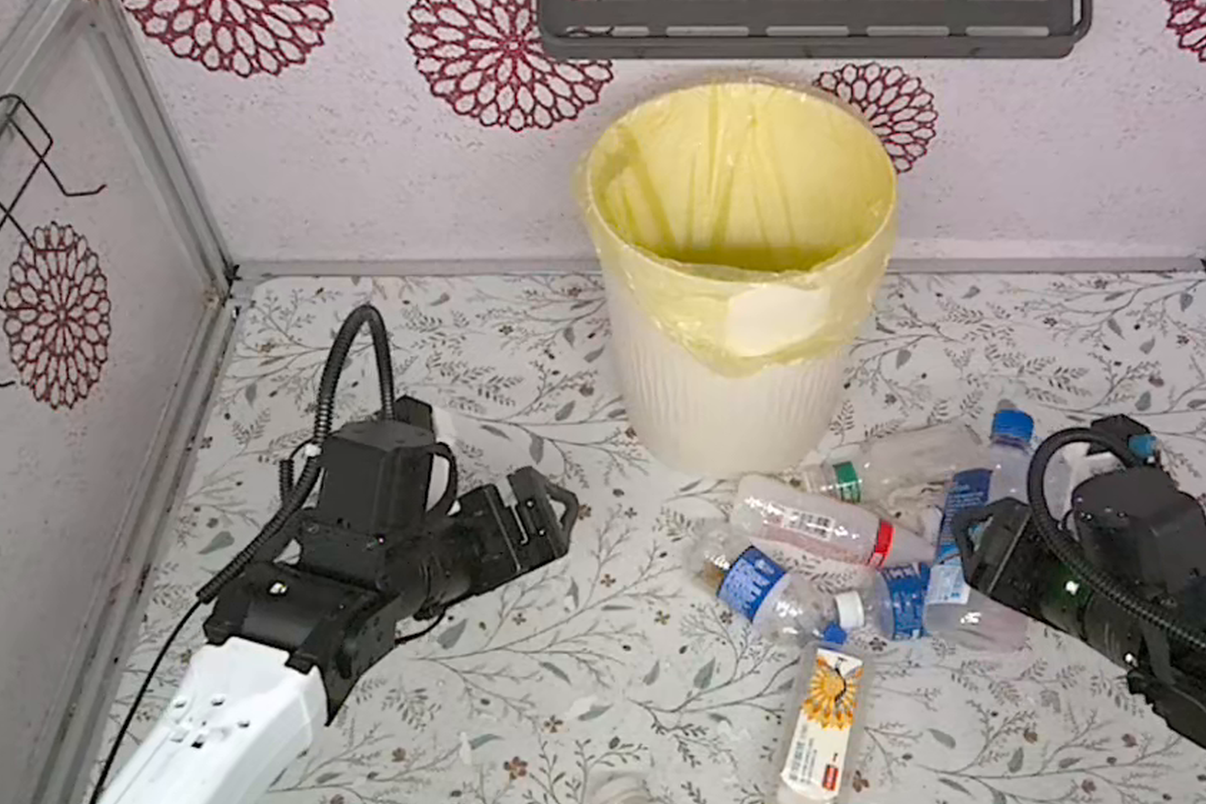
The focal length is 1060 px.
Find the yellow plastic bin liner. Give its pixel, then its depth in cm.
(744, 222), 107.9 cm
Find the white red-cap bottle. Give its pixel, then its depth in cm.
(820, 517), 96.0 cm
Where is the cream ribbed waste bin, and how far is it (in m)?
(741, 304), 0.826 m
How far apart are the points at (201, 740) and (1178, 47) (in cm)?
105.4
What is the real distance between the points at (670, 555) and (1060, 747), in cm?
37.3
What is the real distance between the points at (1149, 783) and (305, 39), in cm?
101.9
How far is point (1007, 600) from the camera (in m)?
0.694
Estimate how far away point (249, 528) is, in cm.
101.9
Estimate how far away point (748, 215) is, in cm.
107.6
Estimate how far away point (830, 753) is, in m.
0.818
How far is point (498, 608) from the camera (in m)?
0.966
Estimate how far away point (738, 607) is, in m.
0.929
